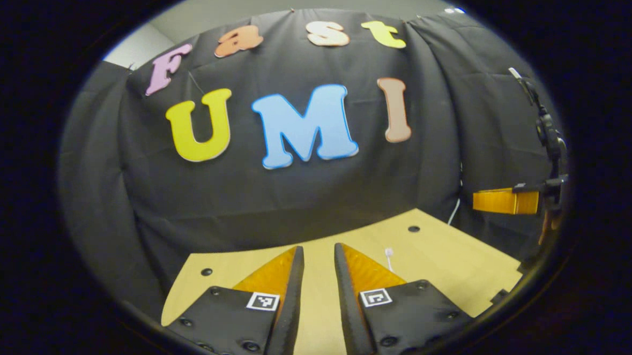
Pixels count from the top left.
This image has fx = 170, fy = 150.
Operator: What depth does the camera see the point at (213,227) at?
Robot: 0.637 metres.
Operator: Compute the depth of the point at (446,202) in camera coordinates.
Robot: 0.800 metres.
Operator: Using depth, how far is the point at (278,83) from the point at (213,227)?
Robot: 0.762 metres.
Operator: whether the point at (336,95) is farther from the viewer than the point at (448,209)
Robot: No.
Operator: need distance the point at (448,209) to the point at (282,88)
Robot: 1.191 metres.
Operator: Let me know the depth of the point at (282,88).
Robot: 0.585 metres.
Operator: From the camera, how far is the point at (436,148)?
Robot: 0.696 metres.
